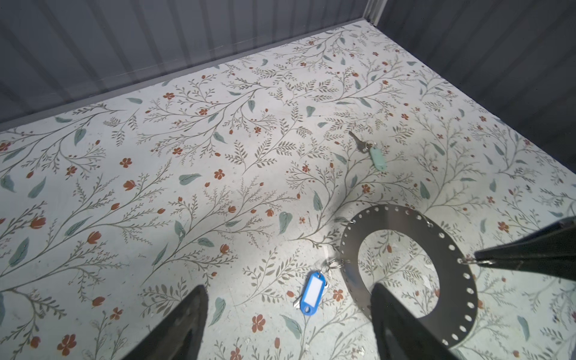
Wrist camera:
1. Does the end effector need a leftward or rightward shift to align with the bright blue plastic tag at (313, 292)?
The answer is right.
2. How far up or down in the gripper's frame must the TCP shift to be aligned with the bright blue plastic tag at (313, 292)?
Move the gripper 0.143m down.
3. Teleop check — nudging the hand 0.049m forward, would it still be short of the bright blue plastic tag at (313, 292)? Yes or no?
Yes
